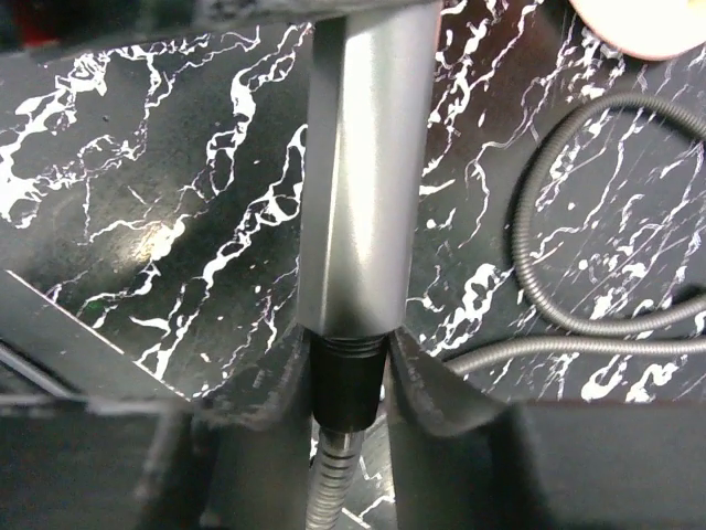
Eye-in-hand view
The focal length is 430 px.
the ribbed hose at (329, 485) camera depth	13.4 cm
farthest of the surface at (249, 175) and the surface at (610, 166)	the surface at (610, 166)
sensor-to-surface at (296, 480) distance	8.9 cm
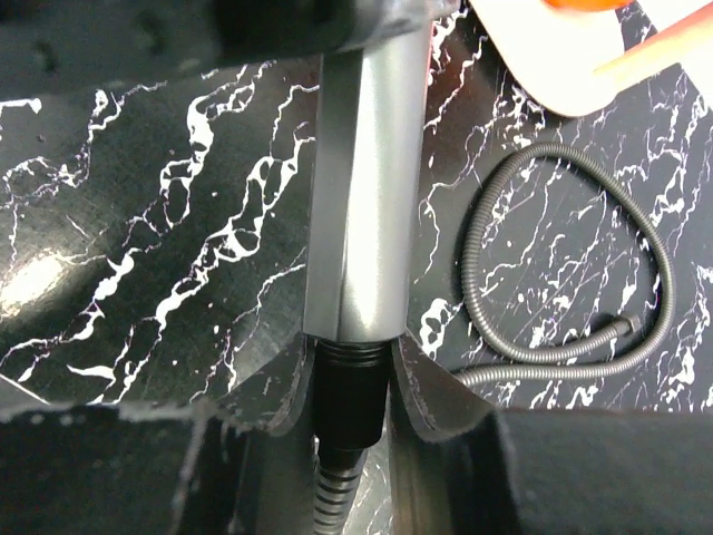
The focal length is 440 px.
the black hose at (476, 256) camera depth	35.3 cm
farthest of the surface at (319, 213) and the surface at (448, 146)	the surface at (448, 146)
sensor-to-surface at (202, 135) distance	27.9 cm
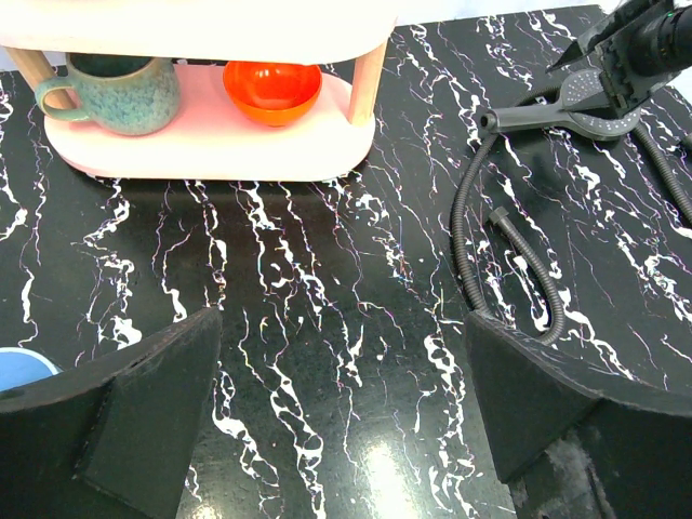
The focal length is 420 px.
the orange bowl at (271, 89) camera depth	50.8 cm
farthest of the teal mug at (114, 91) and the surface at (576, 222)	the surface at (576, 222)
sensor-to-surface at (654, 306) distance	49.2 cm
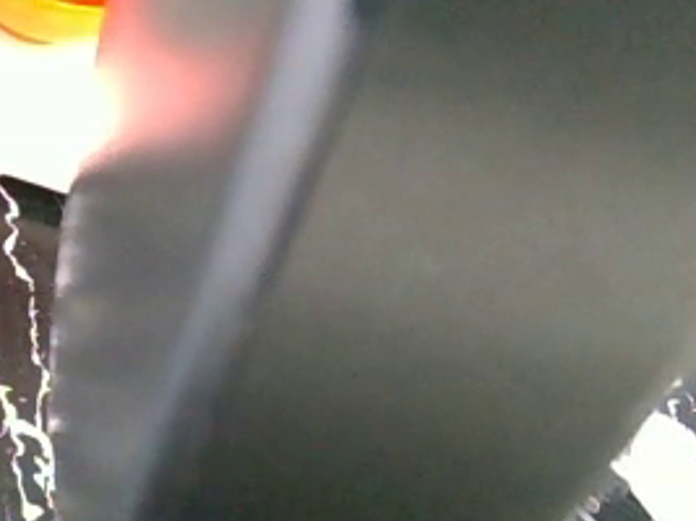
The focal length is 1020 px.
the dark handle at (470, 246) camera depth	5.1 cm
sensor-to-surface at (512, 162) distance	5.0 cm
